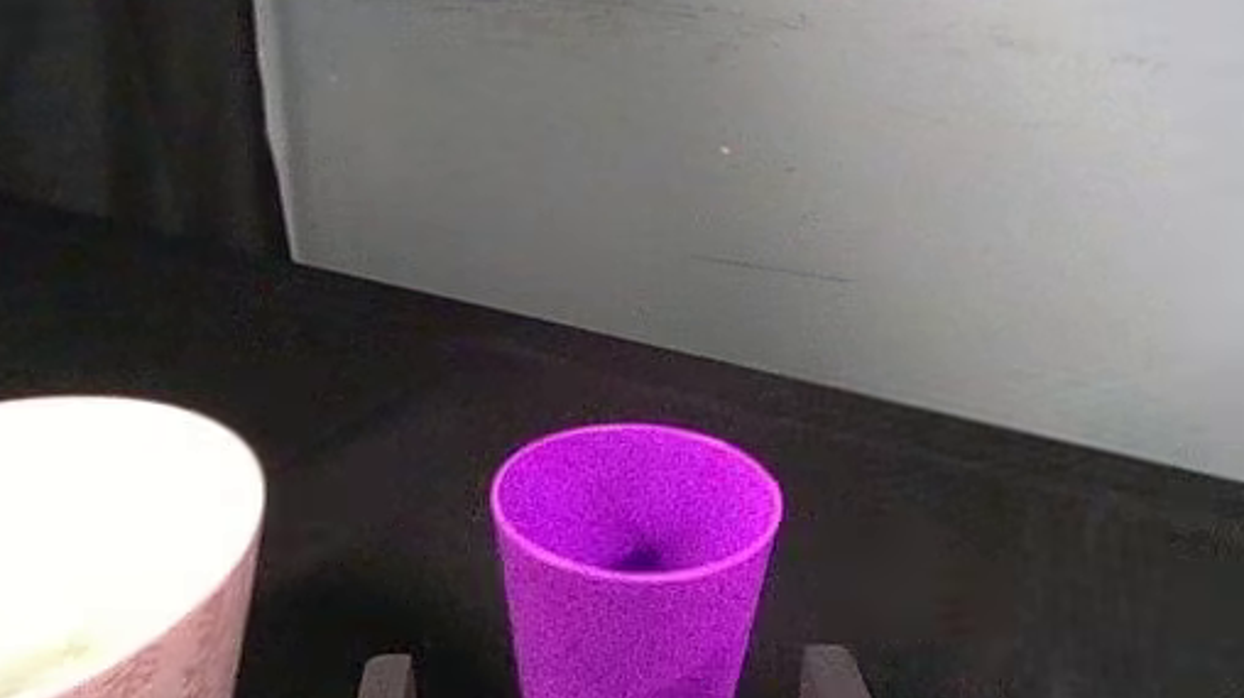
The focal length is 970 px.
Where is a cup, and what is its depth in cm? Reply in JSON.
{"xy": [633, 527], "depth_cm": 24.9}
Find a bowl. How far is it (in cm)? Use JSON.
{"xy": [8, 584], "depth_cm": 26.7}
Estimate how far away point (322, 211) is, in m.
0.99
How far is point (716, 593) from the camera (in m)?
0.19
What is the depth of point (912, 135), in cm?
67.1
